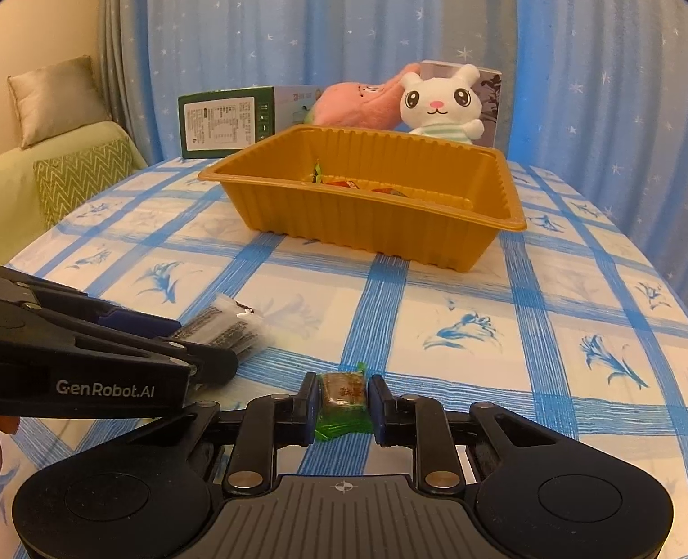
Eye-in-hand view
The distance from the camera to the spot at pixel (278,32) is 74.2 centimeters.
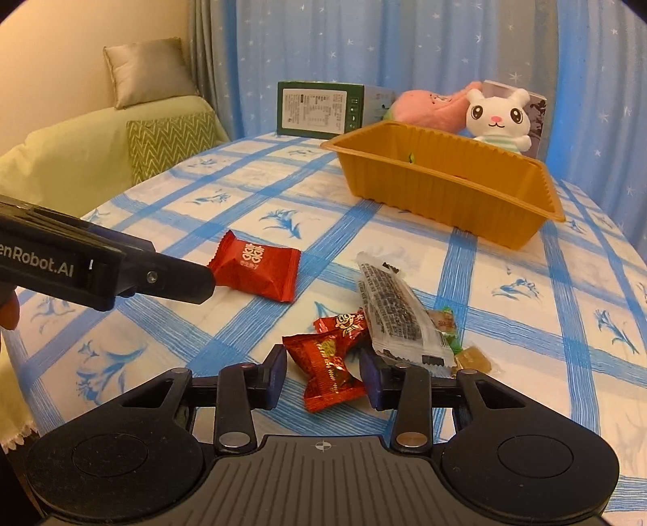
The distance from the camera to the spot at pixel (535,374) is 16.1 centimeters.
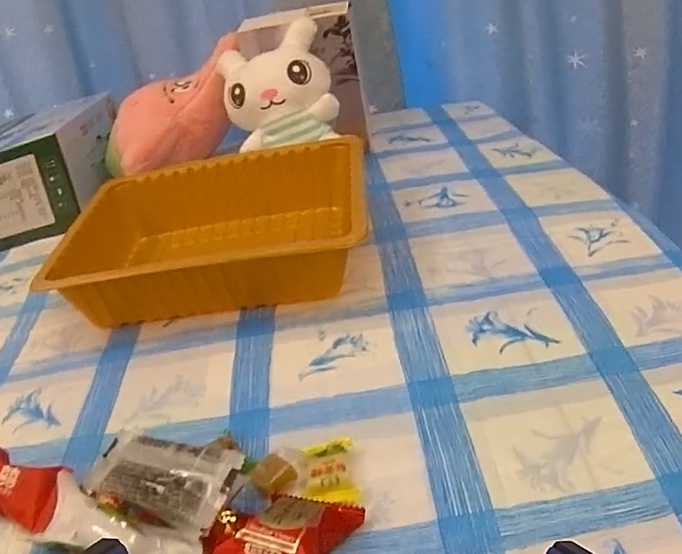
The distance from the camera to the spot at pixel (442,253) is 55.0 centimeters.
